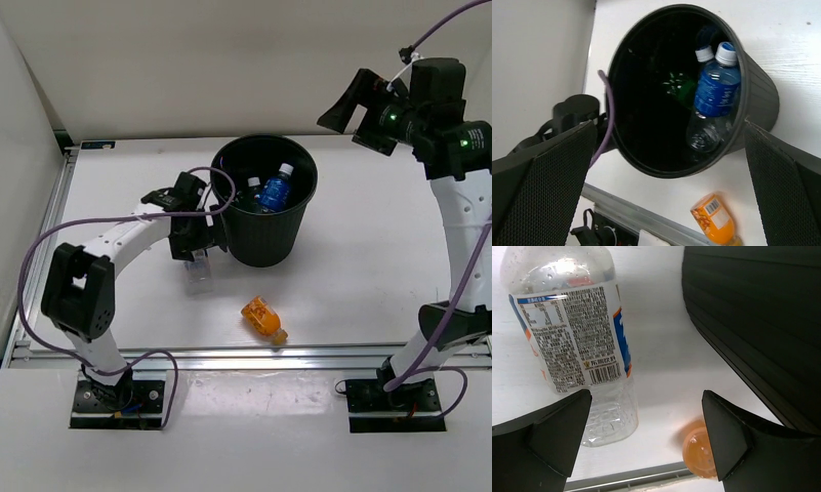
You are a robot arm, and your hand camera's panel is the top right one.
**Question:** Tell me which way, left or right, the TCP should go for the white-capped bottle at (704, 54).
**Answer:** Right.

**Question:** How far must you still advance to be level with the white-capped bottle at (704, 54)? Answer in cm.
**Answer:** Roughly 25.8 centimeters.

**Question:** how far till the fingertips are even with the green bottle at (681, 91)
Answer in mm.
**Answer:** Roughly 221 millimeters.

